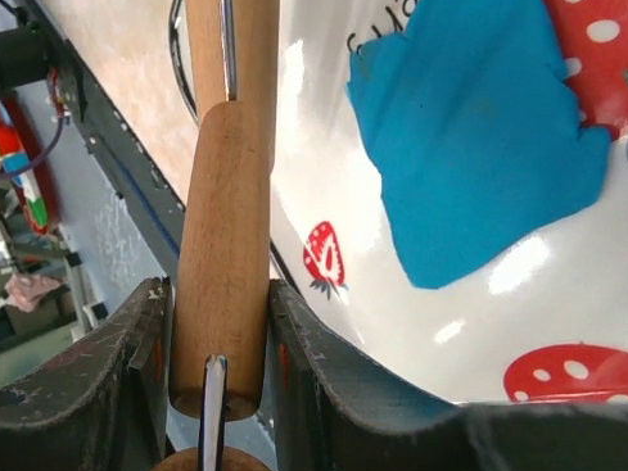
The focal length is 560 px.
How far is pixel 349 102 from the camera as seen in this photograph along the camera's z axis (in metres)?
0.231

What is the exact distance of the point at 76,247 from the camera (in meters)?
0.947

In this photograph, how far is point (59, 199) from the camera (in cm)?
92.3

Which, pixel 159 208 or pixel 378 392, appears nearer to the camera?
pixel 378 392

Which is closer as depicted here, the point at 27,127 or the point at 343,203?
the point at 343,203

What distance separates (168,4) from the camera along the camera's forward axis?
1.088ft

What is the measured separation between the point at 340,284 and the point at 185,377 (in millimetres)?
184

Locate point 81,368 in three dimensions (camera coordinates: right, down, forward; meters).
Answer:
(-0.036, 0.021, 0.083)

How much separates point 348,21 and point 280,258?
0.151 meters

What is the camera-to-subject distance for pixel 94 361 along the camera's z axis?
86 millimetres

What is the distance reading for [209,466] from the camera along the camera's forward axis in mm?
90

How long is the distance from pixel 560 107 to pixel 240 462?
0.127m

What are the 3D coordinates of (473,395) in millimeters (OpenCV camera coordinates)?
(65, 67, 245)

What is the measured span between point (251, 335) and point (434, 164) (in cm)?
11.2

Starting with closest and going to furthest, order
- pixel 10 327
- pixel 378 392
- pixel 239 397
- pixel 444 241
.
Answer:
pixel 378 392 → pixel 239 397 → pixel 444 241 → pixel 10 327

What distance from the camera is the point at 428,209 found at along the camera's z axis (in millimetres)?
219

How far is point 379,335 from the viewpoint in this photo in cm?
28.2

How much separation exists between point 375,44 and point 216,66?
2.73 inches

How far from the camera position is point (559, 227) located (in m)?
0.179

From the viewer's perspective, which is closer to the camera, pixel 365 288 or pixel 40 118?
pixel 365 288

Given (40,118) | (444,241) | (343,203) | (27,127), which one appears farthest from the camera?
(27,127)

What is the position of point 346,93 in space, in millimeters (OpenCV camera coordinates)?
(13, -59, 231)
